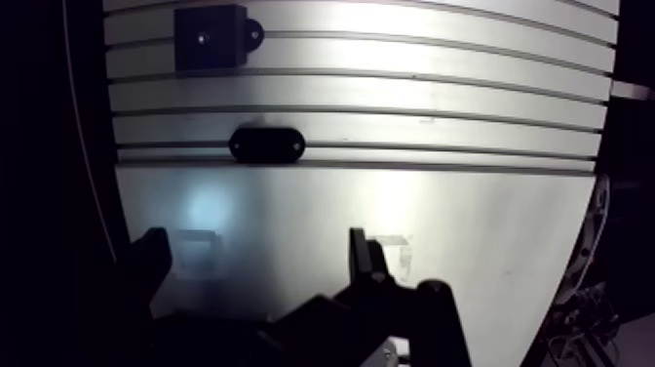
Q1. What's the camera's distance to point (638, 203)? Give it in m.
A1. Maybe 1.629 m.

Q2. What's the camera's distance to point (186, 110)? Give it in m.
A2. Maybe 0.490 m.

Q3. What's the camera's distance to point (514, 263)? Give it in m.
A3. Maybe 0.591 m.

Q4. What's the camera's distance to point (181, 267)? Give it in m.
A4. Maybe 0.580 m.

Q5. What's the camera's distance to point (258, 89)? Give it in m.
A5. Maybe 0.478 m.

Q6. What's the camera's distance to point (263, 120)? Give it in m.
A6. Maybe 0.497 m.

